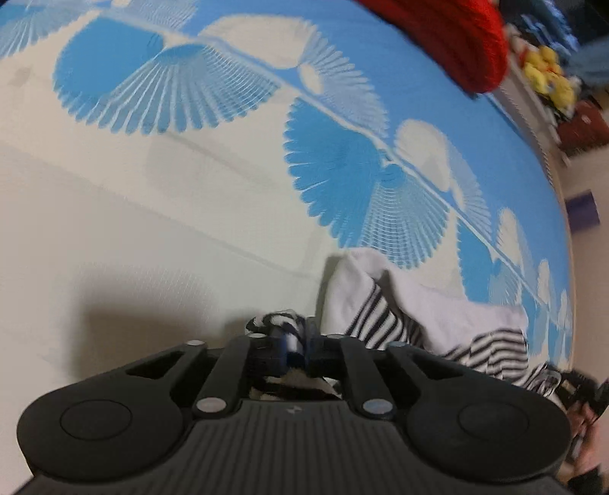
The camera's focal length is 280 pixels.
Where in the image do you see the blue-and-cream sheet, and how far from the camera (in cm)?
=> 152,198, 19 cm
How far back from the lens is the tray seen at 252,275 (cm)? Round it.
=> Not visible.
